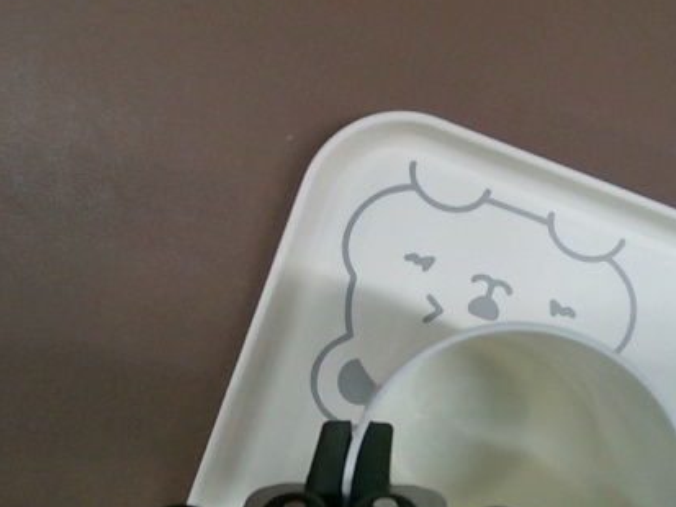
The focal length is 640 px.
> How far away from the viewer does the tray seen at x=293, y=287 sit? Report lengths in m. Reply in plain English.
The range from the camera to the tray seen at x=293, y=287 is 0.209 m.
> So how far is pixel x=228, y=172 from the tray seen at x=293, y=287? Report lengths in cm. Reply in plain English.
Measured point to point, pixel x=228, y=172 and the tray seen at x=293, y=287 are 4.3 cm apart.
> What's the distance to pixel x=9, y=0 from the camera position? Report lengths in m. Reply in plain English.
The distance from the camera to pixel x=9, y=0 is 0.212 m.
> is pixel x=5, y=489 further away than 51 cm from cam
no
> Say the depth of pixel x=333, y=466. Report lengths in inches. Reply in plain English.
From where the picture was taken, pixel x=333, y=466 is about 5.5 in away.
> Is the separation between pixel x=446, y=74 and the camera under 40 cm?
yes
